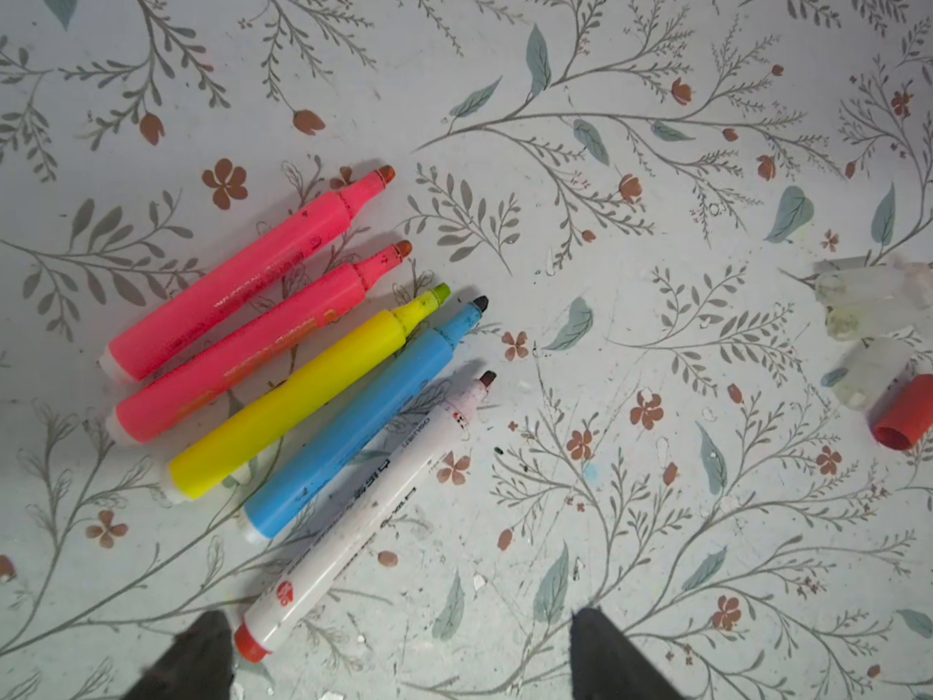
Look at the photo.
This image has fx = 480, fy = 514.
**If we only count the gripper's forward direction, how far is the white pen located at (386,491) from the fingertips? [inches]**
Roughly 3.1 in.

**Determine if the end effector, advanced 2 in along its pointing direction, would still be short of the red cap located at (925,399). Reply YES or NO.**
YES

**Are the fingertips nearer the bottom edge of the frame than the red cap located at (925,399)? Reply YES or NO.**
YES.

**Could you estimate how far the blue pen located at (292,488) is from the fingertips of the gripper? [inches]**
Close to 3.3 in.

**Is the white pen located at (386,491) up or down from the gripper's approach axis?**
Move down.

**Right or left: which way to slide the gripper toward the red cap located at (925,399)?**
Right.

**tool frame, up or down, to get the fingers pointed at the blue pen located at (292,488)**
You'd move down.

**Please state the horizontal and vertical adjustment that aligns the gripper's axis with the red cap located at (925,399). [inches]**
You'd move 10.1 in right and 1.2 in down.

